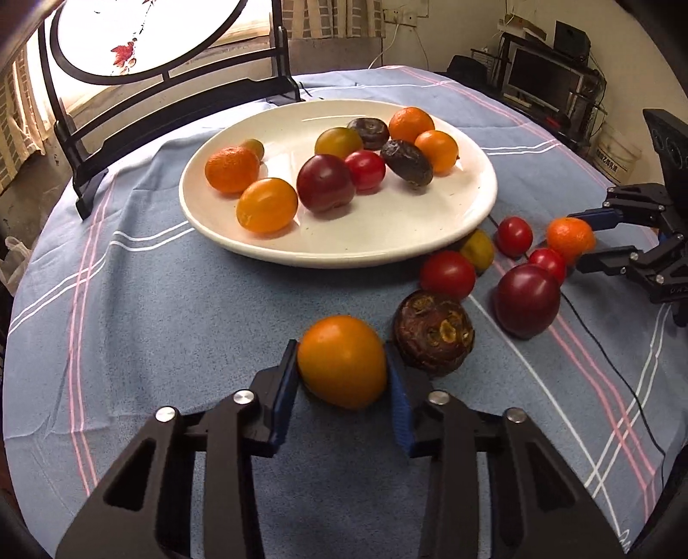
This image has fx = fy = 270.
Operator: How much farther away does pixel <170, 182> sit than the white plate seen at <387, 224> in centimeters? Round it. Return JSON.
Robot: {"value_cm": 6}
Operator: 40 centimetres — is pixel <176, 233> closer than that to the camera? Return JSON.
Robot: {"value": true}
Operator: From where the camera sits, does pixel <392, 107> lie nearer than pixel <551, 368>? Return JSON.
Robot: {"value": false}
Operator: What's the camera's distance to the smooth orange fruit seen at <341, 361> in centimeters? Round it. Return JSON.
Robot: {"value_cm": 9}
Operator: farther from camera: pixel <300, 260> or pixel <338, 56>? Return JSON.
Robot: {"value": "pixel <338, 56>"}
